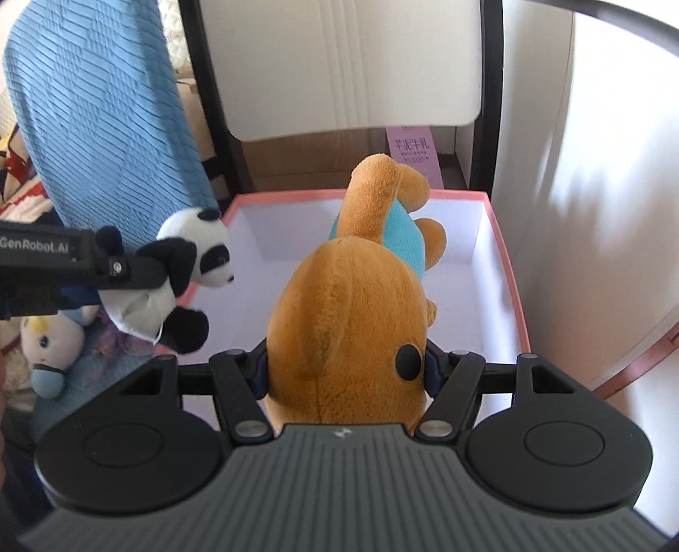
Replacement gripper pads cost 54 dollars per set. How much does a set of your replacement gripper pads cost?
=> A set costs 54 dollars.
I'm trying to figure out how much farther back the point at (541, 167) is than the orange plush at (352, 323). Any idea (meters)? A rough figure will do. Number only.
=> 0.34
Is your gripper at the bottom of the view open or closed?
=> Partly open, gripping a toy
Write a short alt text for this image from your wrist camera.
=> A gripper holds an orange plush toy over a white bin with a pink rim, while another gripper holds a panda plush at the left.
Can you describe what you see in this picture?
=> An orange plush toy with a turquoise patch is held between black gripper jaws above a white, pink-rimmed bin, with a panda plush in a second gripper and a blue quilted cloth on the left.
